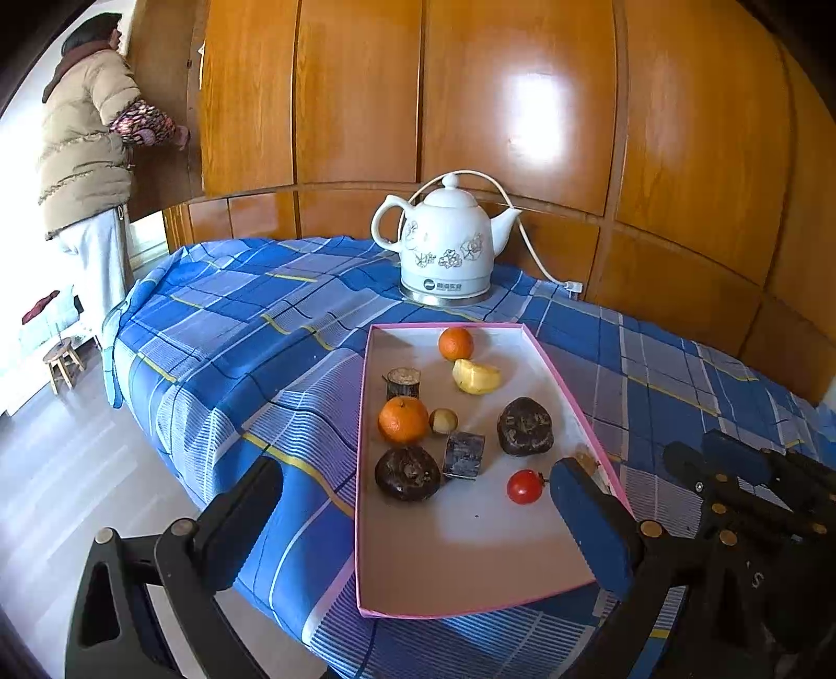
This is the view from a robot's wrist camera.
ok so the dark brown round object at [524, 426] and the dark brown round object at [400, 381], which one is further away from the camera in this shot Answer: The dark brown round object at [400, 381]
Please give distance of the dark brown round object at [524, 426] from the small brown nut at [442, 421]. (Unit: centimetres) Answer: 6.7 centimetres
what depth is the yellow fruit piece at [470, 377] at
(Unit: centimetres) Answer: 30.2 centimetres
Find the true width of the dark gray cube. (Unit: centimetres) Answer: 2.6 centimetres
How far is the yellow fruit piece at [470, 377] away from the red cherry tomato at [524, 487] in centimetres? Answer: 12.5 centimetres
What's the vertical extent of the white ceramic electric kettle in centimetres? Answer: 15.5 centimetres
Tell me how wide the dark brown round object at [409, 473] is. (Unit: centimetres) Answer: 4.6 centimetres
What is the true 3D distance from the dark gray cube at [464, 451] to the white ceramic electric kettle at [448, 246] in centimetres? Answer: 31.0 centimetres
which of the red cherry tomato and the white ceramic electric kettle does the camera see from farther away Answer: The white ceramic electric kettle
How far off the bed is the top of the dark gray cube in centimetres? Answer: 3.6 centimetres
